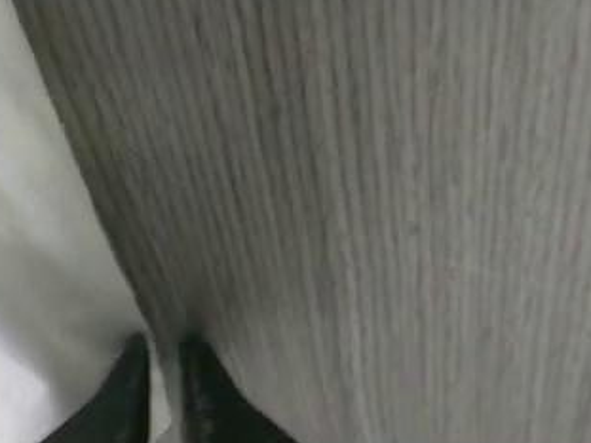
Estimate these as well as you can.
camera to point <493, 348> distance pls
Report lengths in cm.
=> 14.1 centimeters
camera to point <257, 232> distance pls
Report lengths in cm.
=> 12.6 centimeters
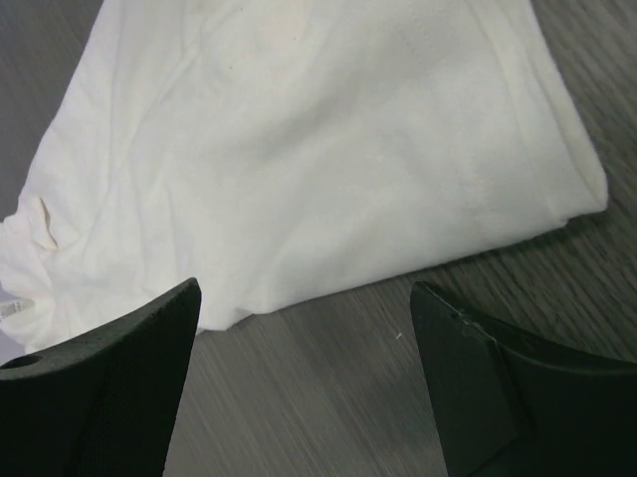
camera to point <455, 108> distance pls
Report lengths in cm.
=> 12.2 centimeters
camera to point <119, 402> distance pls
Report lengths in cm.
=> 8.6 centimeters
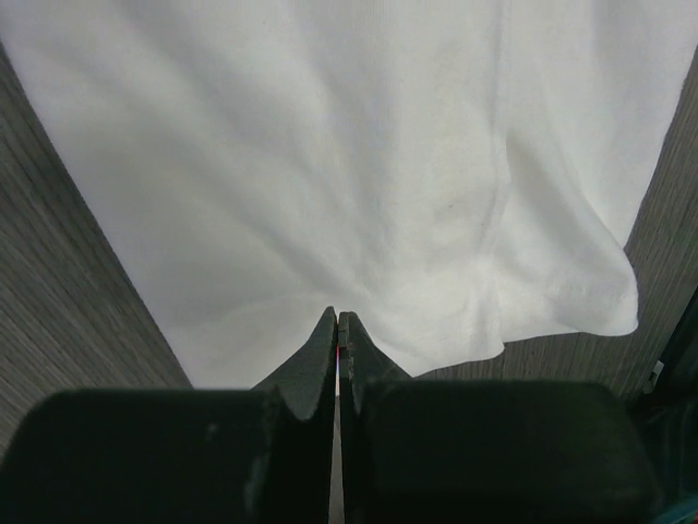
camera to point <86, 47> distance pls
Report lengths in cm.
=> 10.3 centimeters
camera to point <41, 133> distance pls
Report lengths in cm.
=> 11.4 centimeters
